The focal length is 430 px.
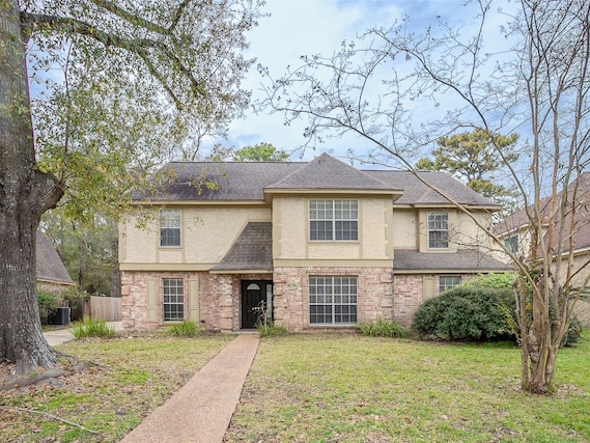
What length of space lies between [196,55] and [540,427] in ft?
30.1

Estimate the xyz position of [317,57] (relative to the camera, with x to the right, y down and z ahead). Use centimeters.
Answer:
(34, -242, 637)

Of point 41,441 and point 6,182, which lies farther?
point 6,182

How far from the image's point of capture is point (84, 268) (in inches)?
1317

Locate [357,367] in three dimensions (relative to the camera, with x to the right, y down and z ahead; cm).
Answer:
(123, 290, 854)

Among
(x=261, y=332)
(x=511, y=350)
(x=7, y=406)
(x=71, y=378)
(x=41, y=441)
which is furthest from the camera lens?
(x=261, y=332)

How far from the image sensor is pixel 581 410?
5649mm

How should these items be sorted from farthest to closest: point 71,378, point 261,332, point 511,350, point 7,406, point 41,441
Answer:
point 261,332
point 511,350
point 71,378
point 7,406
point 41,441

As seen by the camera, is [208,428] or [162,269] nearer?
[208,428]

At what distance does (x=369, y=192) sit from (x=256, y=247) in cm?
453

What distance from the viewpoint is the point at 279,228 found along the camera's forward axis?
581 inches

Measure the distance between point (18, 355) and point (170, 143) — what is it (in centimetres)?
616

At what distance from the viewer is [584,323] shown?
16789 mm

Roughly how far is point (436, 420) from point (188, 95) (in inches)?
334

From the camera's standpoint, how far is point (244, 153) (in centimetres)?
3278

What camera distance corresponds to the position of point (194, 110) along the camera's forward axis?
1081cm

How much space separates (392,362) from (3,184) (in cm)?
801

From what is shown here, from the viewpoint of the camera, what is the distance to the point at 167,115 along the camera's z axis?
34.0ft

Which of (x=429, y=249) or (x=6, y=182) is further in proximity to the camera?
(x=429, y=249)

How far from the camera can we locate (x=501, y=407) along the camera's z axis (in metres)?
5.83

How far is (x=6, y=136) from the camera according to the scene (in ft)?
24.1

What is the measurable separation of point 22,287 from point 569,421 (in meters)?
8.44

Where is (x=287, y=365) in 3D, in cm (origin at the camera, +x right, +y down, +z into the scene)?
(-15, 296, 887)
